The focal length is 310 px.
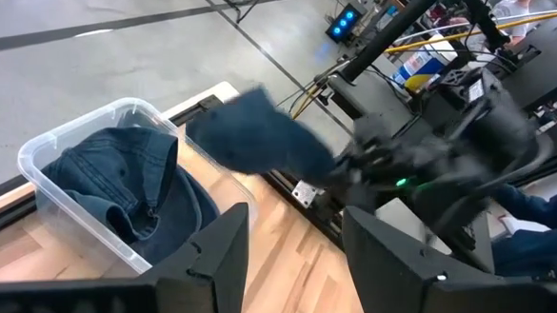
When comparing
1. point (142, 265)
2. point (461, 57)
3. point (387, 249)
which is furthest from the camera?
point (461, 57)

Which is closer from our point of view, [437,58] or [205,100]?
[205,100]

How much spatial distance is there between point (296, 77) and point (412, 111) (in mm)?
2104

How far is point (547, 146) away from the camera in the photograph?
35.3 centimetres

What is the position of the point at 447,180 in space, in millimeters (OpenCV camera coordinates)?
(179, 25, 329)

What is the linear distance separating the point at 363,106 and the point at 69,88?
146.0 centimetres

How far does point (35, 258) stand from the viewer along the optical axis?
0.384m

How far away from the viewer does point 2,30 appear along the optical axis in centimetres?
150.3

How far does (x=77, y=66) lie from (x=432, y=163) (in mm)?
1866

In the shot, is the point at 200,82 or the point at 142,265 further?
the point at 200,82

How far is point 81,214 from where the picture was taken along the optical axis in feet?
1.059

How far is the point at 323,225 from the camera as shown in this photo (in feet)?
2.345

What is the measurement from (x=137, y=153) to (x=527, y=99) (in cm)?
83.5

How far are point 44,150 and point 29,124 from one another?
129.9cm

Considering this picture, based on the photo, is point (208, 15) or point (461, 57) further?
point (208, 15)

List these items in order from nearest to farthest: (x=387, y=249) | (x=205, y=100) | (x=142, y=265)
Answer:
1. (x=387, y=249)
2. (x=142, y=265)
3. (x=205, y=100)

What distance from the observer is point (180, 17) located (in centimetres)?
250.5

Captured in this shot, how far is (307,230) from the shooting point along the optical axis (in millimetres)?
697

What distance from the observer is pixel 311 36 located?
404.3 centimetres

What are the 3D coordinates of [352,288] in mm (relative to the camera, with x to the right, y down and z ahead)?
(163, 290, 669)

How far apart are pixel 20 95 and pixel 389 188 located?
1.658 metres

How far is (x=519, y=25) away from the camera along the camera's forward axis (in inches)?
39.00

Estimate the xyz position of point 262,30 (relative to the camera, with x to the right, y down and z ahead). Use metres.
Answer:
(-0.173, -1.330, 3.289)
